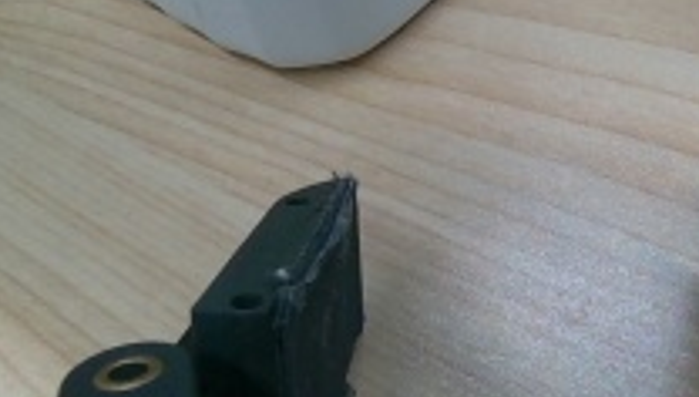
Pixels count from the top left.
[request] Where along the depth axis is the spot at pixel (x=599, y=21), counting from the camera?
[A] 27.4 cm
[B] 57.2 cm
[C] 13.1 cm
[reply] C
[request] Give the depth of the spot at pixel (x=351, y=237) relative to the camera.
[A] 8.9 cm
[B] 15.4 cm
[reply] A
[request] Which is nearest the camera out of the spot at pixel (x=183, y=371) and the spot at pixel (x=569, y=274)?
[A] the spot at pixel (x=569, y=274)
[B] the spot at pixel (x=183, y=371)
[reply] B
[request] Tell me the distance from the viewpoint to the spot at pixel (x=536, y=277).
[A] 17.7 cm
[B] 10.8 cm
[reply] B
